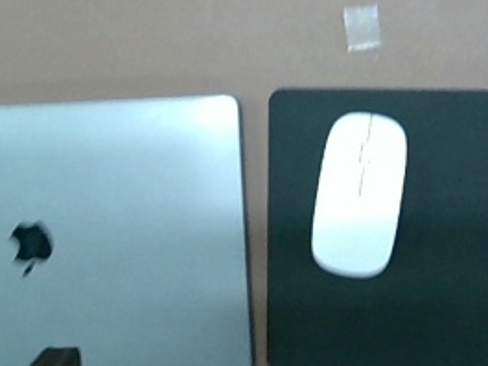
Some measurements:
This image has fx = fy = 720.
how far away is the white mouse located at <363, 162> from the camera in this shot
50.8 cm
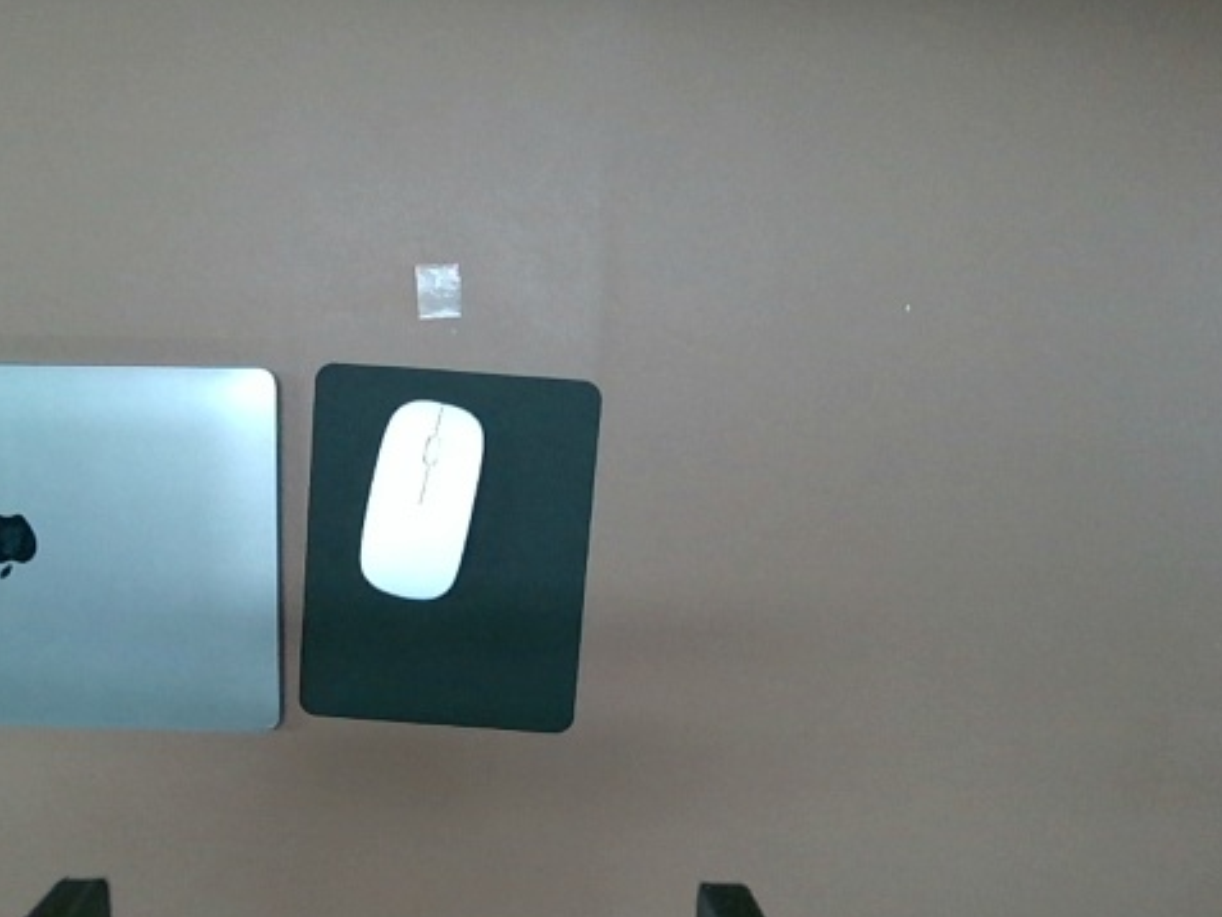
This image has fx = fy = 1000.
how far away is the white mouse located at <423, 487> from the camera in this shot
57.2 cm
